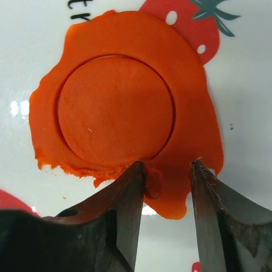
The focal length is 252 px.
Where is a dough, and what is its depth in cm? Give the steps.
Position in the image: (193, 109)
Opposite edges: (48, 72), (221, 141)
Apparent span = √((221 - 48)² + (141 - 72)²) = 186 px
Physical span ≈ 10.4 cm
Depth = focal length × physical span / apparent span = 252 × 10.4 / 186 = 14.1 cm
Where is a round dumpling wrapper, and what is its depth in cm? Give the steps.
Position in the image: (115, 109)
Opposite edges: (65, 139), (166, 84)
Apparent span = √((166 - 65)² + (139 - 84)²) = 115 px
Physical span ≈ 6.5 cm
Depth = focal length × physical span / apparent span = 252 × 6.5 / 115 = 14.2 cm
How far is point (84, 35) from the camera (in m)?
0.133
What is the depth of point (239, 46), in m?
0.138
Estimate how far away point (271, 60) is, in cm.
14.0
